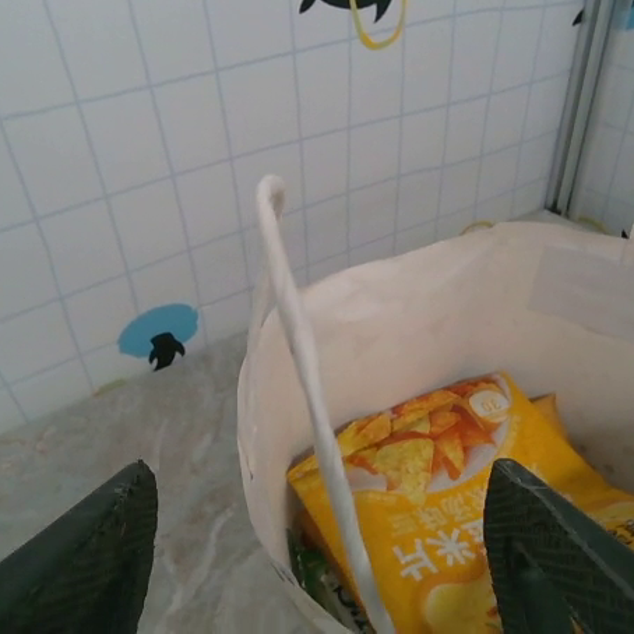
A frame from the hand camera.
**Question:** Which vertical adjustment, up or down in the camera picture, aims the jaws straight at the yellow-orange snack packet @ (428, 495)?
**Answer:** Shift down, then it points at the yellow-orange snack packet @ (428, 495).

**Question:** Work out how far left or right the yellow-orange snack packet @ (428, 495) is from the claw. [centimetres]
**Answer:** 4.8 cm to the right, roughly.

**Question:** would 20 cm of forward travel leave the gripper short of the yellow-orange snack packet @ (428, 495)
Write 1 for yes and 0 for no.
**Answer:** 0

